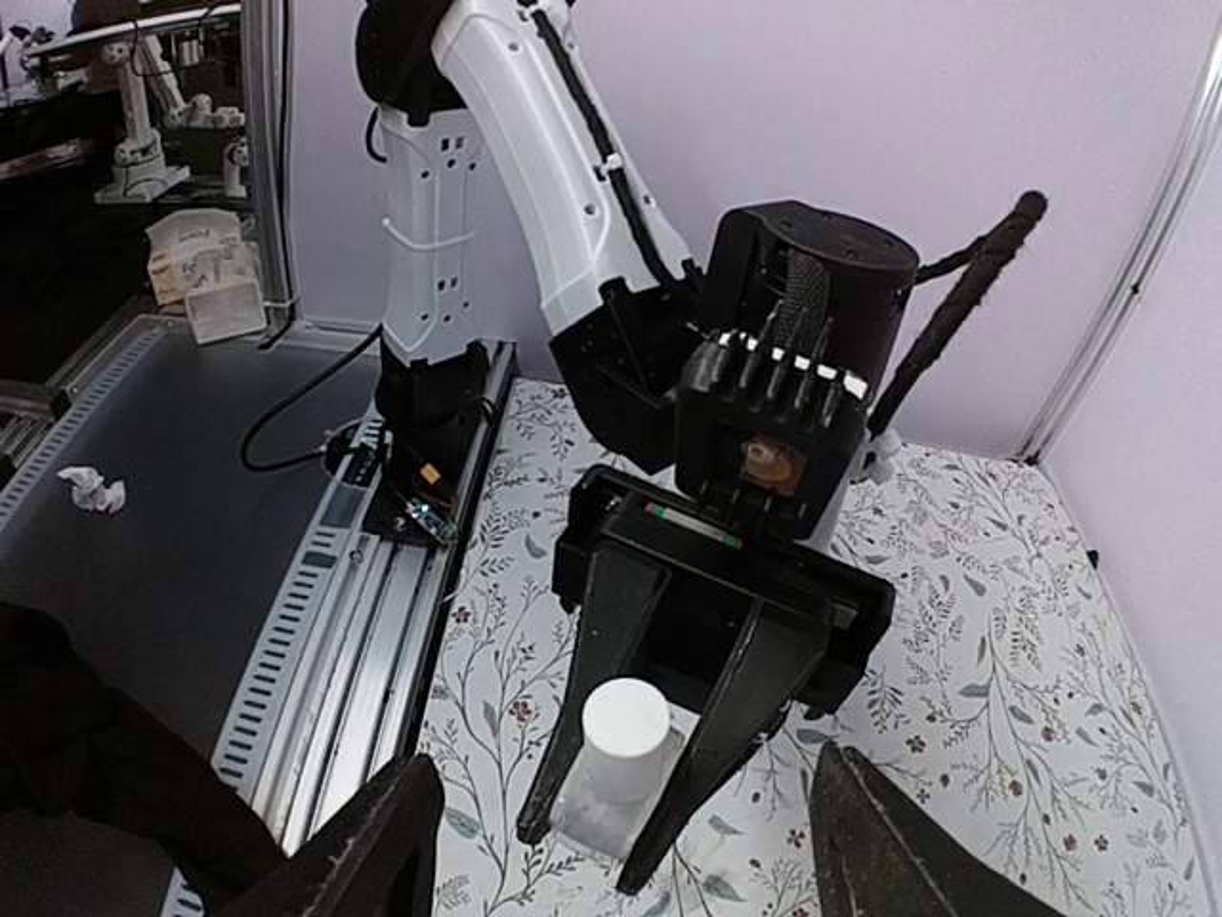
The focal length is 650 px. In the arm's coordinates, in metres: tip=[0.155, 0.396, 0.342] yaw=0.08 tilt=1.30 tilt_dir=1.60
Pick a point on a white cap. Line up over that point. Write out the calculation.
White cap: pixel (625, 715)
Spot straight below the gripper: (589, 853)
Gap right in the image ~ 0.001 m
Gap up in the image ~ 0.015 m
Image right, in the arm's axes = (cos(yaw), sin(yaw)) = (cos(0.08), sin(0.08)) = (0.997, 0.080)
Image up, in the arm's axes = (-sin(yaw), cos(yaw)) = (-0.080, 0.997)
Move = gap right * image right + gap up * image up = 0.001 * (0.997, 0.080) + 0.015 * (-0.080, 0.997) = (0.000, 0.015) m
Target = tip + move = (0.155, 0.396) + (0.000, 0.015) = (0.155, 0.411) m
Length of the move = sqrt(0.000**2 + 0.015**2) = 0.015 m
Lined up before moving (within 0.02 m)? 0.015 < 0.02, so yes
